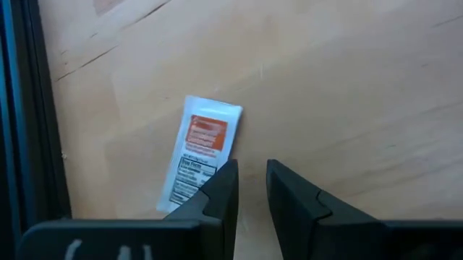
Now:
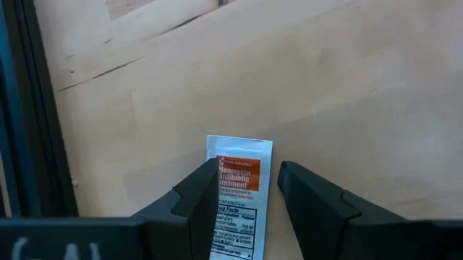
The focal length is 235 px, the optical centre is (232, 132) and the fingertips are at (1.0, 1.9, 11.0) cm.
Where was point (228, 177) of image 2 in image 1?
[198, 135]
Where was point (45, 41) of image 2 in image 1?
[45, 42]
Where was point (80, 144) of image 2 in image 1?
[70, 123]
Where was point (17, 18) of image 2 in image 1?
[24, 25]
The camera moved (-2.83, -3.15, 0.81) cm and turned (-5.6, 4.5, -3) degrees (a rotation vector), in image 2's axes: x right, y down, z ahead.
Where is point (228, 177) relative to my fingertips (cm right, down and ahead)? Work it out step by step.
Same point in image 1: (198, 135)
Lens distortion: small
Corrected for the turn = (198, 135) rotated by (5.6, -4.5, 3) degrees = (179, 110)
Disparity in y = 110 - 177 = -67 px
Pixels from centre = 110 - 132 = -22 px
Depth = (focal length × move down - pixels from centre × move ahead) / disparity = (235 × (-3.15) - (-22) × 0.81) / (-67) = (-740.25 - (-17.82)) / (-67) = -722.43 / (-67) = 10.8 cm
Right of the camera = (x - centre x) × depth / focal length = (228 - 232) × 10.8 / 235 = -0.2 cm
Down from the camera = (y - centre y) × depth / focal length = (177 - 132) × 10.8 / 235 = 2.1 cm
Offset = (right, down, depth) - fingertips = (-0.2, 2.1, 10.8) - (1.0, 1.9, 11.0) = (-1.2, 0.2, -0.2) cm
Would the fingertips close on that exact spot? yes
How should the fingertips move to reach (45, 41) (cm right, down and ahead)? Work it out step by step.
Same point in image 1: (45, 42)
Lens distortion: small
Corrected for the turn = (45, 42) rotated by (5.6, -4.5, 3) degrees = (9, -5)
Disparity in y = -5 - 41 = -46 px
Pixels from centre = -5 - 132 = -137 px
Depth = (focal length × move down - pixels from centre × move ahead) / disparity = (235 × (-3.15) - (-137) × 0.81) / (-46) = (-740.25 - (-110.97)) / (-46) = -629.28 / (-46) = 13.7 cm
Right of the camera ≈ -11.1 cm
Down from the camera ≈ -5.4 cm
Offset = (right, down, depth) - fingertips = (-11.1, -5.4, 13.7) - (1.0, 1.9, 11.0) = (-12.1, -7.3, 2.7) cm
Would the fingertips close on that exact spot? no
